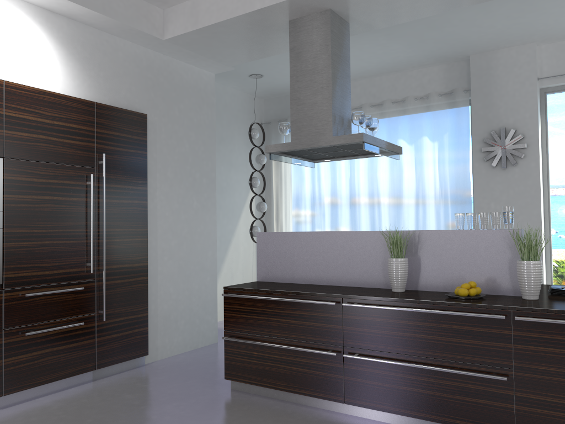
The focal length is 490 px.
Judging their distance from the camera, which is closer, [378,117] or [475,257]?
[475,257]

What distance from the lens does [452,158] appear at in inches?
253

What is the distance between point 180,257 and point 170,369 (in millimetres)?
1197

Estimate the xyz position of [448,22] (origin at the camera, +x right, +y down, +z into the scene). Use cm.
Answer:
(178, -202, 523)

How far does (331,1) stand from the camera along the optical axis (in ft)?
13.3

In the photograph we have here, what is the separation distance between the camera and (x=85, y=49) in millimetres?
4421

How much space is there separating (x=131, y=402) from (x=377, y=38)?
4.54 metres

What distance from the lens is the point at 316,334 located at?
3.57 m

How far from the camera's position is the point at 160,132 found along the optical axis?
16.9 feet

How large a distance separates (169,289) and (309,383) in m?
2.15

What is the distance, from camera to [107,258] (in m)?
4.47

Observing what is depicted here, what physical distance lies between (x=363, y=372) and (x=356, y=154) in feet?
7.22

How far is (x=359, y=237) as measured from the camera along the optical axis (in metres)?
3.91

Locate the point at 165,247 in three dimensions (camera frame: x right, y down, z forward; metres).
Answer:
(-1.23, 0.37, 5.14)

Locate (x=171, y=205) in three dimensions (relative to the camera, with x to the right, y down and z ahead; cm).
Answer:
(-119, -7, 524)

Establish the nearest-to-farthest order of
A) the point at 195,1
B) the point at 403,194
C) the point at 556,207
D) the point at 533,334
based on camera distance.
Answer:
the point at 533,334, the point at 195,1, the point at 556,207, the point at 403,194

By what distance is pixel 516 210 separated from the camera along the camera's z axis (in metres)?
5.90

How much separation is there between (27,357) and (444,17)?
16.5 feet

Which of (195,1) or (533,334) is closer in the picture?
(533,334)

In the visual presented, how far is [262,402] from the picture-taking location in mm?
3743

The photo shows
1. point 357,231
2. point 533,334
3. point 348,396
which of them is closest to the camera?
point 533,334

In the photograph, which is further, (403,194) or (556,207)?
(403,194)

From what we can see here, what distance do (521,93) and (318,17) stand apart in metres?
3.07
